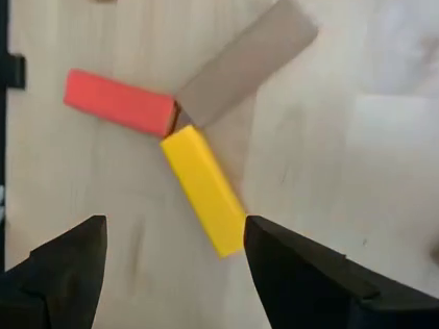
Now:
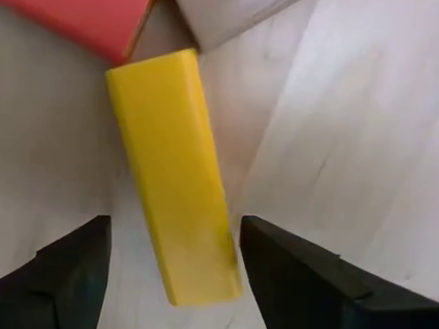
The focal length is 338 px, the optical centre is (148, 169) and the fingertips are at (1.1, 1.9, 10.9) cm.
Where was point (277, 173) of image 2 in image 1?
[260, 181]
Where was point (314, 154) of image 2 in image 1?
[278, 169]
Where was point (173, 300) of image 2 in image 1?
[218, 252]
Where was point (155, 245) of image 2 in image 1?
[205, 230]
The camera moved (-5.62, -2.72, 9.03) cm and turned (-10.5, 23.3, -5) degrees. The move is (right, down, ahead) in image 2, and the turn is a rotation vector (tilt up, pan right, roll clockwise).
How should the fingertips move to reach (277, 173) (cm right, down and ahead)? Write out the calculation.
In image 1: (260, 181)
Lens distortion: small
Corrected for the turn = (260, 181) rotated by (10.5, -23.3, 5) degrees = (120, 122)
Disparity in x = 120 - 277 = -157 px
Pixels from centre = 120 - 148 = -28 px
Depth = (focal length * move right - pixels from centre * move ahead) / disparity = (338 * (-5.62) - (-28) * 9.03) / (-157) = (-1899.56 - (-252.84)) / (-157) = -1646.72 / (-157) = 10.5 cm
Right of the camera = (x - centre x) * depth / focal length = (277 - 148) * 10.5 / 338 = 4.0 cm
Down from the camera = (y - centre y) * depth / focal length = (173 - 169) * 10.5 / 338 = 0.1 cm
From the fingertips = (right, down, depth) - fingertips = (4.0, 0.1, 10.5) - (1.1, 1.9, 10.9) = (2.9, -1.8, -0.4) cm
Would the fingertips close on that exact spot? maybe
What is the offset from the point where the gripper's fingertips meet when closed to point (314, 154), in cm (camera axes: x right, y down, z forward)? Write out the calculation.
In image 1: (278, 169)
Lens distortion: small
Corrected for the turn = (278, 169) rotated by (10.5, -23.3, 5) degrees = (137, 113)
Disparity in x = 137 - 314 = -177 px
Pixels from centre = 137 - 148 = -11 px
Depth = (focal length * move right - pixels from centre * move ahead) / disparity = (338 * (-5.62) - (-11) * 9.03) / (-177) = (-1899.56 - (-99.33)) / (-177) = -1800.23 / (-177) = 10.2 cm
Right of the camera = (x - centre x) * depth / focal length = (314 - 148) * 10.2 / 338 = 5.0 cm
Down from the camera = (y - centre y) * depth / focal length = (154 - 169) * 10.2 / 338 = -0.5 cm
From the fingertips = (right, down, depth) - fingertips = (5.0, -0.5, 10.2) - (1.1, 1.9, 10.9) = (3.9, -2.4, -0.7) cm
Would the fingertips close on that exact spot? no
